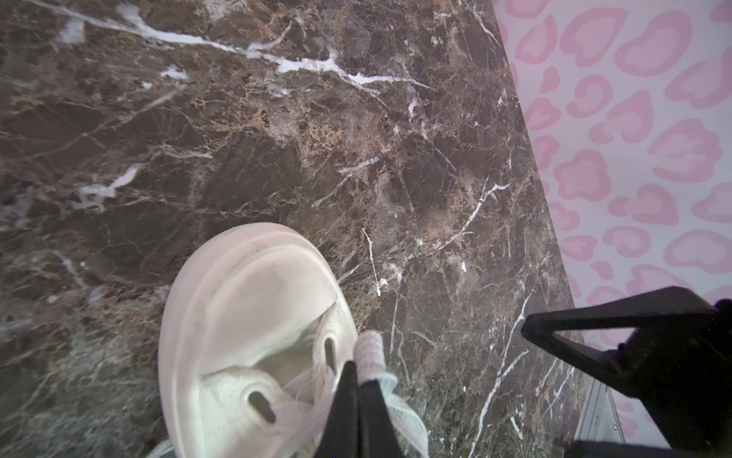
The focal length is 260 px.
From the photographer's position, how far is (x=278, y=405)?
11.4 cm

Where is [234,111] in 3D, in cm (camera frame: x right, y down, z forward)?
(-7.9, -7.1, 16.8)

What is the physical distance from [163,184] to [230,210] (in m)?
0.036

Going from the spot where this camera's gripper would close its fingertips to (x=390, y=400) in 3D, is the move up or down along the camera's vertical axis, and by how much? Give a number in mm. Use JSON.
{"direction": "down", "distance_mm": 26}

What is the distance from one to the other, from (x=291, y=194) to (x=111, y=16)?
0.128 m

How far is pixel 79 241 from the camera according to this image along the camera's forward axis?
12.0 centimetres

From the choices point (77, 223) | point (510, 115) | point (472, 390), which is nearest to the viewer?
point (77, 223)

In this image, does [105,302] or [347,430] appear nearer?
[347,430]

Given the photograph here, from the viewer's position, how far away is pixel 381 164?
238 mm

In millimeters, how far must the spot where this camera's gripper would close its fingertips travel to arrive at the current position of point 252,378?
49

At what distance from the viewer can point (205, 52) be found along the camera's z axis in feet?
0.530

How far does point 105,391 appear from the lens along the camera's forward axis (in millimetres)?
119

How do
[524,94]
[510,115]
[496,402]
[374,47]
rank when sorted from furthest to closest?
[524,94], [510,115], [496,402], [374,47]

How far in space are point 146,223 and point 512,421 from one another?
42.3cm

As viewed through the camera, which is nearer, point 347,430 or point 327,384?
point 347,430

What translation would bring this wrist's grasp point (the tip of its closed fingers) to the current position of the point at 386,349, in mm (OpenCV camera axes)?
(26, 44, 122)

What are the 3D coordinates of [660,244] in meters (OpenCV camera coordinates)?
(0.510, 0.025, 0.429)

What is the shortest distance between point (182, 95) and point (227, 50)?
4.5 centimetres

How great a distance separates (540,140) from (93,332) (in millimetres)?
639

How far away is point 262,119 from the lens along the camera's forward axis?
7.00 inches

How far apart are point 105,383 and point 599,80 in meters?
0.655

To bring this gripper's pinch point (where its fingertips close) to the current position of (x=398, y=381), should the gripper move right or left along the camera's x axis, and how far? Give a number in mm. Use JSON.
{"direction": "right", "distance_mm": 37}

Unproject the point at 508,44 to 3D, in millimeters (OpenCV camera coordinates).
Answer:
(284, -319, 477)

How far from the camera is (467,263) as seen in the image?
0.984 ft

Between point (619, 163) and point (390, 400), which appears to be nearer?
point (390, 400)

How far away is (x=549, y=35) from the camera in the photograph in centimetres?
43.4

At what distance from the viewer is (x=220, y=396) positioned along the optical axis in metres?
0.107
